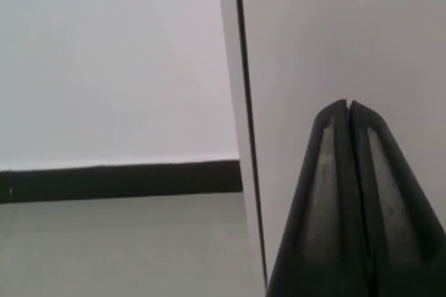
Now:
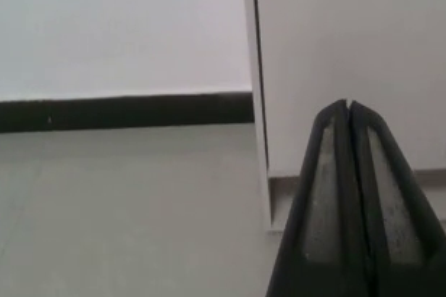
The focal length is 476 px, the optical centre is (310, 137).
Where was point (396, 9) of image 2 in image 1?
[436, 128]
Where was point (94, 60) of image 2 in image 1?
[59, 128]
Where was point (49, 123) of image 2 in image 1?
[11, 195]
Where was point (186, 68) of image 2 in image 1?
[168, 136]
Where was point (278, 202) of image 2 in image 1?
out of view
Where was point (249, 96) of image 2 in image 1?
[244, 165]
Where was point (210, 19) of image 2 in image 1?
[196, 84]
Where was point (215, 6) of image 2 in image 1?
[201, 70]
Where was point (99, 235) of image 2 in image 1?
out of view
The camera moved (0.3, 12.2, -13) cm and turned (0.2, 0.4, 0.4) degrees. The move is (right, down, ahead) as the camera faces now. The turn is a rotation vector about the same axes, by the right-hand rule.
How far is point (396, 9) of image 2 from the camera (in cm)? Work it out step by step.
Same point in image 1: (436, 128)
Lens distortion: small
Without the rotation = (436, 128) rotated by (-0.2, -0.4, -0.4) degrees = (432, 129)
Shift in y = 129 - 9 = 120 px
Pixels from centre = 129 - 137 = -8 px
Depth = (focal length * move down - pixels from centre * move ahead) / shift = (476 * 12.2 - (-8) * (-13)) / 120 = (5807.2 - 104) / 120 = 5703.2 / 120 = 47.5 cm
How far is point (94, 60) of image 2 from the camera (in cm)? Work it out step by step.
Same point in image 1: (59, 128)
Lens distortion: small
Without the rotation = (59, 128) rotated by (-0.2, -0.4, -0.4) degrees = (55, 131)
Shift in y = 131 - 60 = 71 px
Pixels from centre = 131 - 137 = -6 px
Depth = (focal length * move down - pixels from centre * move ahead) / shift = (476 * 12.2 - (-6) * (-13)) / 71 = (5807.2 - 78) / 71 = 5729.2 / 71 = 80.7 cm
